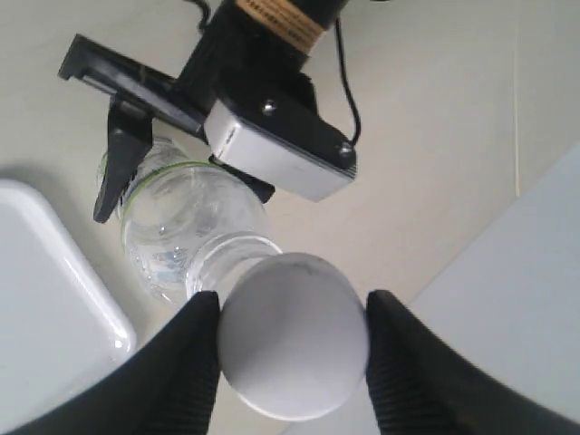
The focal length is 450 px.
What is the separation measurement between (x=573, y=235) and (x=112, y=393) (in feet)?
2.640

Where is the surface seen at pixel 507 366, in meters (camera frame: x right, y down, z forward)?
(0.295, 0.226, 0.607)

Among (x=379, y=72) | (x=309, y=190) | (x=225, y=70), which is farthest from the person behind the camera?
(x=379, y=72)

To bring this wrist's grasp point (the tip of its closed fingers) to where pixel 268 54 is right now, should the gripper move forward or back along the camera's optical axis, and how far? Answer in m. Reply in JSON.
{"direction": "forward", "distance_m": 0.102}

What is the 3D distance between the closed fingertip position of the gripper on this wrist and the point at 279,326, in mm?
23

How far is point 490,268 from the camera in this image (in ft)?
2.324

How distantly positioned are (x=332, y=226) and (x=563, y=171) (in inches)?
21.35

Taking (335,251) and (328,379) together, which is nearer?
(328,379)

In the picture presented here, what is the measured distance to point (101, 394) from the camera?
70mm

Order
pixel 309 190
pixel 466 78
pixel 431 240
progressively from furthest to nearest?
pixel 431 240
pixel 466 78
pixel 309 190

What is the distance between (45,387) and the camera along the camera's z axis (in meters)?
0.360

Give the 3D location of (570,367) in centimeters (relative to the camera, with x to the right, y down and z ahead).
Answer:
(36.7, 22.0, 58.7)

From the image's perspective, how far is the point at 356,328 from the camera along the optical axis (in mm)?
102

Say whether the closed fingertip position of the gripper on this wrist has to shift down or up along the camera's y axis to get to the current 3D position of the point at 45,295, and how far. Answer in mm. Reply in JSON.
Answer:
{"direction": "down", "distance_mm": 40}

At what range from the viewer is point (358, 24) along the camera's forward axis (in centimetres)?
44.0

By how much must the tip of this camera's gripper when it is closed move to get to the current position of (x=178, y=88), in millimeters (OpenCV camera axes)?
(-58, -91, 112)

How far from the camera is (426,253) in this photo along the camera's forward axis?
0.639 m

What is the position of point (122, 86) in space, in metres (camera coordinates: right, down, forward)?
(-0.084, -0.057, 0.227)

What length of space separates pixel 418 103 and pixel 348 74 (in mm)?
122

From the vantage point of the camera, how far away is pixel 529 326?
2.082 ft

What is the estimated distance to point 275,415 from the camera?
0.065m

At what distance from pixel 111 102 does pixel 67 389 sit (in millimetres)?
263

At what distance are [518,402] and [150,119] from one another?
21.9 cm

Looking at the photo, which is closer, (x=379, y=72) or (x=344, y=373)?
(x=344, y=373)

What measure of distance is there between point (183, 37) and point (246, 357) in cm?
31.0

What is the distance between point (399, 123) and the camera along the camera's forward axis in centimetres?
52.1

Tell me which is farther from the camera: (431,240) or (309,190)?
(431,240)
